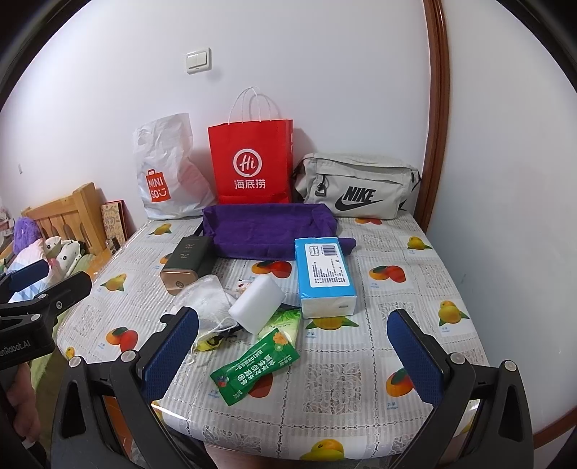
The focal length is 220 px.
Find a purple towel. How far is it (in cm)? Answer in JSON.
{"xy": [259, 232], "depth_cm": 57.0}
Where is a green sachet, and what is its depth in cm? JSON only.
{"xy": [273, 352], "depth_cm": 27.8}
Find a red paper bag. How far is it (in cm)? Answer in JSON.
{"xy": [251, 153], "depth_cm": 57.4}
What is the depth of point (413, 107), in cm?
56.3
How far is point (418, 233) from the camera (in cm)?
57.5
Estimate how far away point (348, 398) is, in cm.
23.8
